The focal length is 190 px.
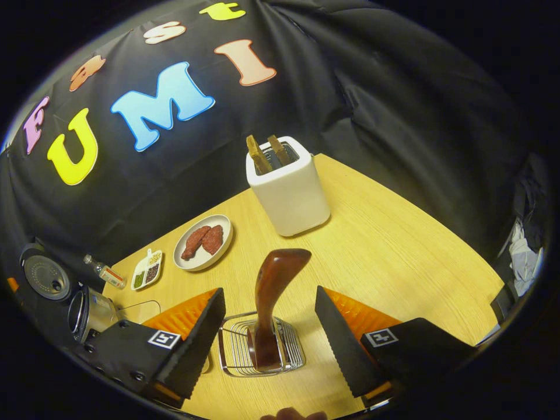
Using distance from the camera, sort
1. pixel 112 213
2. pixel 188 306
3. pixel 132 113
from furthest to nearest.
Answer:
pixel 112 213
pixel 132 113
pixel 188 306

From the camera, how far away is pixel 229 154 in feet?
2.198

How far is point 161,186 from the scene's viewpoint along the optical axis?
62.9cm

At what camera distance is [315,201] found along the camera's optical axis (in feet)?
1.071

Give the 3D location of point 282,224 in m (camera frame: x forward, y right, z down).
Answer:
(0.354, 0.005, 0.031)

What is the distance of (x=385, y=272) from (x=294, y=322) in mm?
159

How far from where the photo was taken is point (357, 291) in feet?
0.762

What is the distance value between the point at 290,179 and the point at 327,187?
201 millimetres

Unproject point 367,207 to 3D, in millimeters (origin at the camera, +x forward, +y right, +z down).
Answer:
(355, 178, -7)

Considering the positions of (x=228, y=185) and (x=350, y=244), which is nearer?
(x=350, y=244)

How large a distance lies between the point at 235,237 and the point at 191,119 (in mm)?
520

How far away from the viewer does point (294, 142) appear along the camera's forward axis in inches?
14.47

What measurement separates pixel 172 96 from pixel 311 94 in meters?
0.560

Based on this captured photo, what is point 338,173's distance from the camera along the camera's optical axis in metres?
0.490

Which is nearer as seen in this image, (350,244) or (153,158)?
(350,244)

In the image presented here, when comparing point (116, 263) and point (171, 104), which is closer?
point (171, 104)

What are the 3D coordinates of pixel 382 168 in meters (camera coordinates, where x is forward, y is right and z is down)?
(0.690, 0.433, -0.200)

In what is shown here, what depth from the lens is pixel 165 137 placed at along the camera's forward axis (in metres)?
0.555

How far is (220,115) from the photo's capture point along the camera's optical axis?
592 mm

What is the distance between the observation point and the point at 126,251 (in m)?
0.673

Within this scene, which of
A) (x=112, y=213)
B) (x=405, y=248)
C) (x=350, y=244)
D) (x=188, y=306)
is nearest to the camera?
(x=188, y=306)

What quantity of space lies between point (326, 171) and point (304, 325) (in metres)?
0.446

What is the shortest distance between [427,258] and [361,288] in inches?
4.75
